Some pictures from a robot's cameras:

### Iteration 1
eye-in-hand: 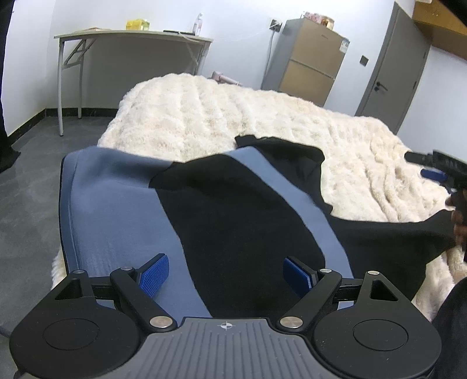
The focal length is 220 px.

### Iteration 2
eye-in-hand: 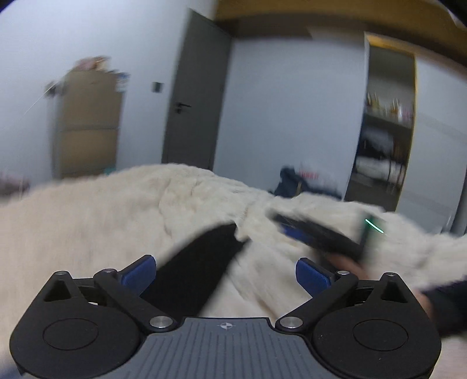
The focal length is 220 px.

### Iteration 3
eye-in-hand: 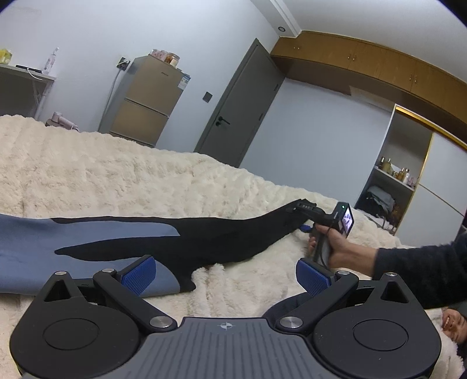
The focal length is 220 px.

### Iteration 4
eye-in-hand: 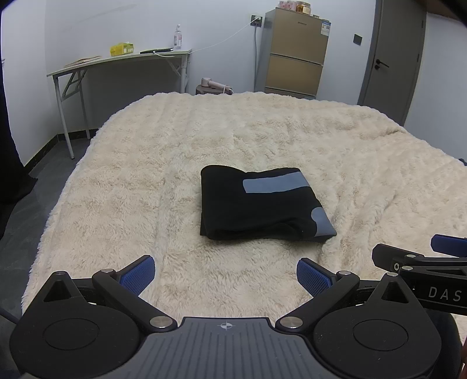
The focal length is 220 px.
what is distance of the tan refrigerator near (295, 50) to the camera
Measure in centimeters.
109.1 cm
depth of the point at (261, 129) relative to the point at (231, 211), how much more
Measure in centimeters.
23.1 cm
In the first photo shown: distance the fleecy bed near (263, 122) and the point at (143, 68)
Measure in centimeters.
139.8 cm
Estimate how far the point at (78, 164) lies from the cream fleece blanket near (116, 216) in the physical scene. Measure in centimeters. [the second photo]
78.0 cm
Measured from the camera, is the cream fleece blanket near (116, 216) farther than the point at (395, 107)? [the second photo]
no
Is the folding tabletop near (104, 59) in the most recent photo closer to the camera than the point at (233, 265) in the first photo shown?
no
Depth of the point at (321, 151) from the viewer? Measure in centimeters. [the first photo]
39.9 cm
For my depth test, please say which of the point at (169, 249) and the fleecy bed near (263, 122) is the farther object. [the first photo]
the fleecy bed near (263, 122)
